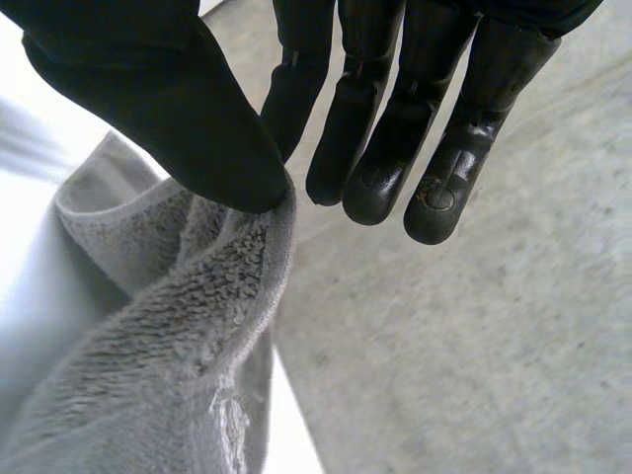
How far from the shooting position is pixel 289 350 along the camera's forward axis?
0.700 meters

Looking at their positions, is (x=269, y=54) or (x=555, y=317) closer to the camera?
(x=555, y=317)

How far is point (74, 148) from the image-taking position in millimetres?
470

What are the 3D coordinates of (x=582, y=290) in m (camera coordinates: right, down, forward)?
(0.394, 0.083, 0.563)

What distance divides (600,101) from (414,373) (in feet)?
1.684

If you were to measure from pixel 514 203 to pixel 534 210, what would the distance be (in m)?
0.030

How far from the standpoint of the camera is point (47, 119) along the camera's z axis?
45.2 centimetres

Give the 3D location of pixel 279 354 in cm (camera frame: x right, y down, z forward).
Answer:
(-5.9, 21.8, 70.4)

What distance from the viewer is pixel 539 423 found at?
1.826 ft

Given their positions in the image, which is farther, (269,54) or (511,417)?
(269,54)

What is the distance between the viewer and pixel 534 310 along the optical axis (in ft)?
1.903

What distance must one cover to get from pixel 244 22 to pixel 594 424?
3.147 ft

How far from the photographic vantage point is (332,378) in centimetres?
66.7

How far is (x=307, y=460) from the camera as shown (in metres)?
0.613

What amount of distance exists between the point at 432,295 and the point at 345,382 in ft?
0.681

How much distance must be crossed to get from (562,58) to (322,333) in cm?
60.1

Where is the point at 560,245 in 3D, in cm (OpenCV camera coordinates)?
(37.3, 1.7, 58.1)

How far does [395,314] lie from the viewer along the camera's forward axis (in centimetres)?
64.7

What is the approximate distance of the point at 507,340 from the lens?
58.6 centimetres

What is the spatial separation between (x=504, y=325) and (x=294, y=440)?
0.371 m
